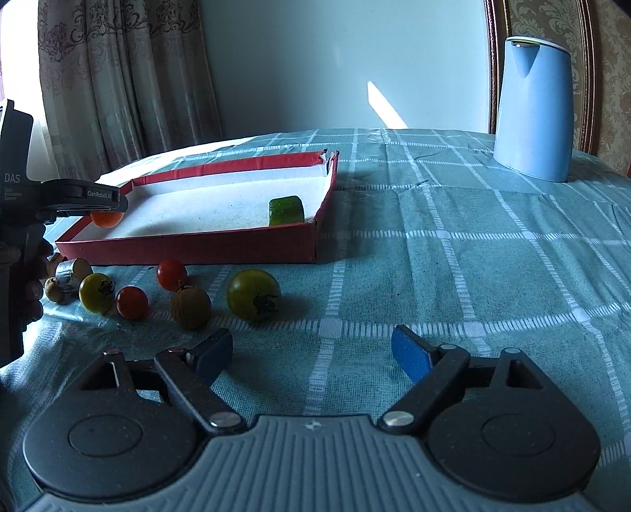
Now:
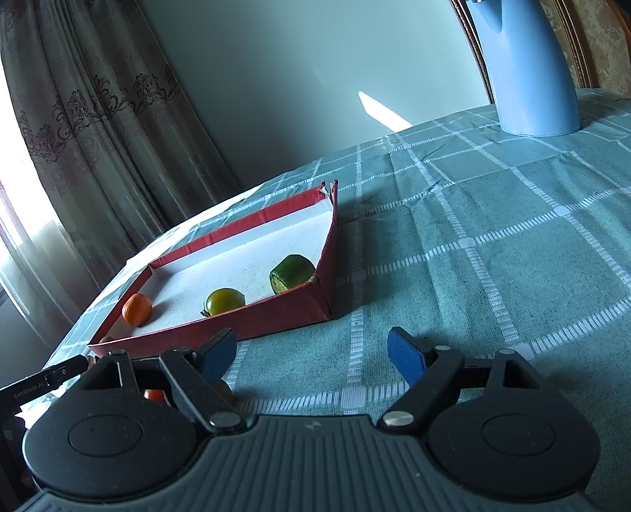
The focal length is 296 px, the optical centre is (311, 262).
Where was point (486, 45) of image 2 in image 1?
[506, 84]
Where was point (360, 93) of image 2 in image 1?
[369, 83]
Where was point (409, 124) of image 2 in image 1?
[406, 125]
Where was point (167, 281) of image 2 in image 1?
[145, 200]
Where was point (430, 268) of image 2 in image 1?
[408, 244]
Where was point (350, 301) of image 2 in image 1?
[333, 253]
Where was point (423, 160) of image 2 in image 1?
[416, 160]
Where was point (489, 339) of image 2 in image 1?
[451, 312]
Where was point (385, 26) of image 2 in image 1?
[417, 32]
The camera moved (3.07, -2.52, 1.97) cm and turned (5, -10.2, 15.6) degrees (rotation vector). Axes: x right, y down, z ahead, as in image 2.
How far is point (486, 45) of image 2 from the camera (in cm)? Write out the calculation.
Match in image 1: (506, 84)
Lens distortion: too large to triangulate
Depth by eye ≈ 28.6 cm
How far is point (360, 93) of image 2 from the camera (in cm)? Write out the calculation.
Match in image 1: (369, 83)
Lens distortion: too large to triangulate
Depth by eye ≈ 95.6 cm
